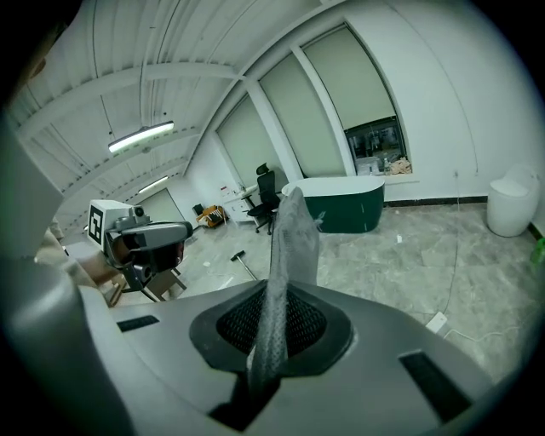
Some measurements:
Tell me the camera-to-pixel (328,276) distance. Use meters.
approximately 1.05 m
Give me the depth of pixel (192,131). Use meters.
approximately 2.56 m
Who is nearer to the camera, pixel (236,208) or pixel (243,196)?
pixel (243,196)
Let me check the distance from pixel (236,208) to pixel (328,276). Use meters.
approximately 2.47 m
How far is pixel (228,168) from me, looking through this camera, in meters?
approximately 3.14 m
